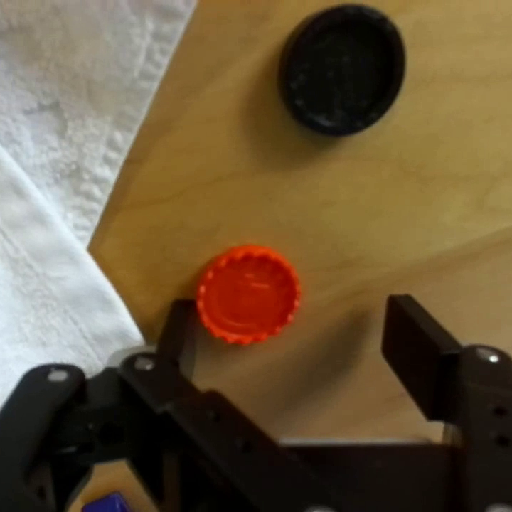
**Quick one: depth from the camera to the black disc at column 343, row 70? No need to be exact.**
13 centimetres

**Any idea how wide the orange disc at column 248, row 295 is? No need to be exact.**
3 centimetres

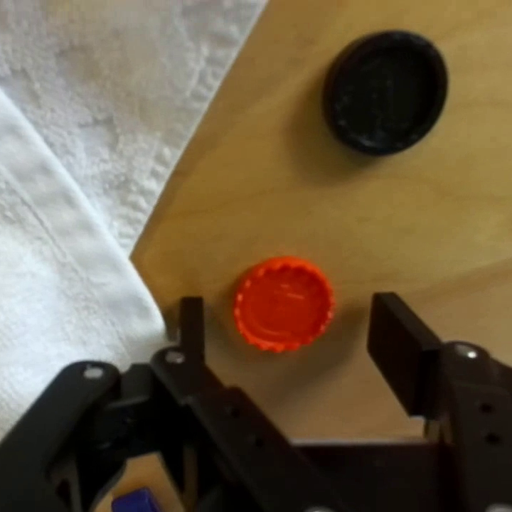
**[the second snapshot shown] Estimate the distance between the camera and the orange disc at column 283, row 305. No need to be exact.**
16 centimetres

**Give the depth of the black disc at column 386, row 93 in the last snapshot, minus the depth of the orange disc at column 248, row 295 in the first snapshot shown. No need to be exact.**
-2 centimetres

